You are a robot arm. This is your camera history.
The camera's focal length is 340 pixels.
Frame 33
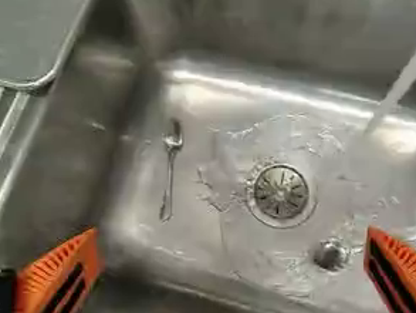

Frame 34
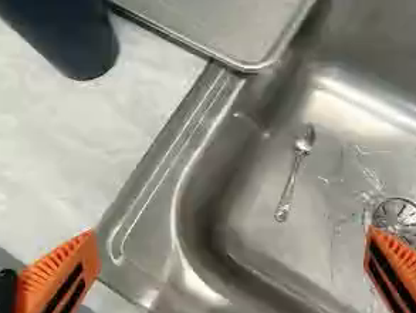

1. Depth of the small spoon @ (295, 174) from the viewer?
Approx. 504 mm
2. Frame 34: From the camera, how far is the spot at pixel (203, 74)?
Approx. 341 mm
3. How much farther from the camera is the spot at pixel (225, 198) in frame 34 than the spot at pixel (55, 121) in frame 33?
127 mm
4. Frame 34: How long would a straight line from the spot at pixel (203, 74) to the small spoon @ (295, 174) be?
Approx. 240 mm
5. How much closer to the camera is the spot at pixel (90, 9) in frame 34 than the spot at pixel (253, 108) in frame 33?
248 mm
